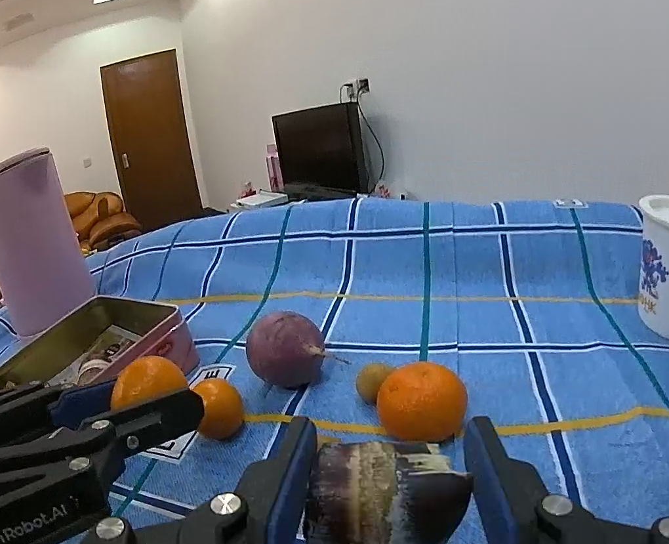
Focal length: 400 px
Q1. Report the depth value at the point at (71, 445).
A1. ~10.0 centimeters

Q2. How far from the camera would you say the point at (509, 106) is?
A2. ~123.9 centimeters

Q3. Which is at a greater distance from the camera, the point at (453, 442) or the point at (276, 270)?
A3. the point at (276, 270)

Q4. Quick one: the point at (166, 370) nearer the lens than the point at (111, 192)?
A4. yes

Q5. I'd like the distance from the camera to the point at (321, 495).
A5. ~9.4 centimeters

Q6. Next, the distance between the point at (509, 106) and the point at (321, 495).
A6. ~144.9 centimeters

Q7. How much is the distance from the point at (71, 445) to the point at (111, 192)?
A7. ~445.4 centimeters

